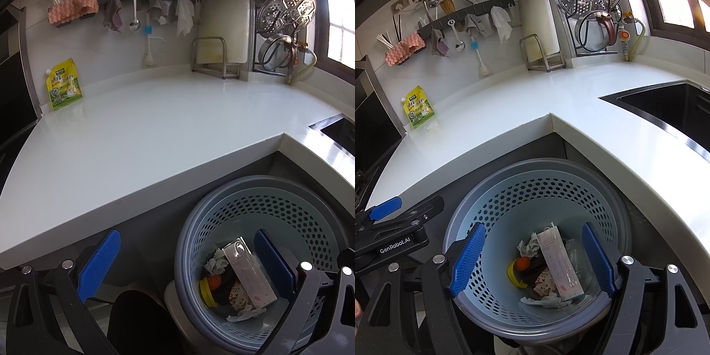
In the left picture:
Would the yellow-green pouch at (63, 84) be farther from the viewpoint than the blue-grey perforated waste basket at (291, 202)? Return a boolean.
true
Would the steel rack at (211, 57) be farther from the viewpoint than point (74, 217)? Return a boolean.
true
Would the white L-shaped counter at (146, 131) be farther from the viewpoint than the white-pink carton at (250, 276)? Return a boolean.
false
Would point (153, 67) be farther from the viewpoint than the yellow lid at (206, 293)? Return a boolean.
true
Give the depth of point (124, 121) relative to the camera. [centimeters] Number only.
27.5
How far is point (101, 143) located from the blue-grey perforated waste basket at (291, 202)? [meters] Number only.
0.329
